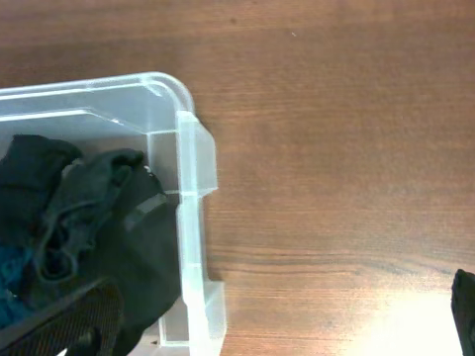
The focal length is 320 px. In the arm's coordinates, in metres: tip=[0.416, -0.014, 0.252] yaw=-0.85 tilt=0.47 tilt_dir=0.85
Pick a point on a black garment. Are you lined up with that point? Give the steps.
Black garment: pixel (4, 209)
Spot straight below the gripper: (290, 218)
Offset right in the picture ≈ -0.262 m
Offset up in the picture ≈ 0.013 m
Picture right, in the arm's axes = (cos(yaw), sin(yaw)) = (cos(-0.85), sin(-0.85)) = (0.660, -0.751)
Picture up, in the arm's axes = (-sin(yaw), cos(yaw)) = (0.751, 0.660)
Move = offset right * picture right + offset up * picture up = -0.262 * (0.660, -0.751) + 0.013 * (0.751, 0.660) = (-0.163, 0.205) m
New position = tip + move = (0.416, -0.014) + (-0.163, 0.205) = (0.253, 0.191) m
Length of the move = sqrt((-0.163)^2 + 0.205^2) = 0.262 m
Lined up (within 0.02 m)? 0.262 >= 0.02, so no
